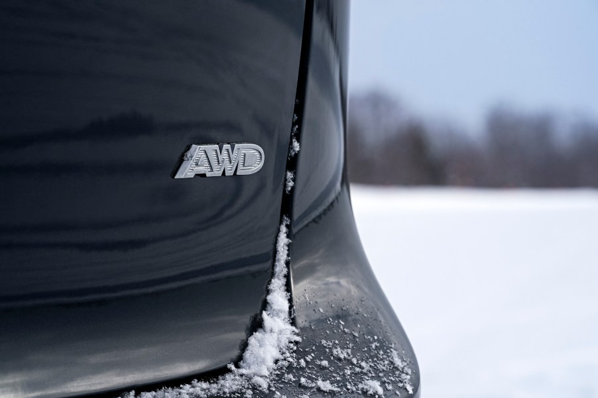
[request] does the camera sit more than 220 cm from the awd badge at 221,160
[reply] no
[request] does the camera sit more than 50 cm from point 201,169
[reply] yes
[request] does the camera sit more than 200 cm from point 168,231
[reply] no
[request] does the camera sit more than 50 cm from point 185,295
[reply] yes
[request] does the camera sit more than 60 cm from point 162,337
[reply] yes
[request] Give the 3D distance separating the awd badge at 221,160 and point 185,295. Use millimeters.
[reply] About 161 mm apart.
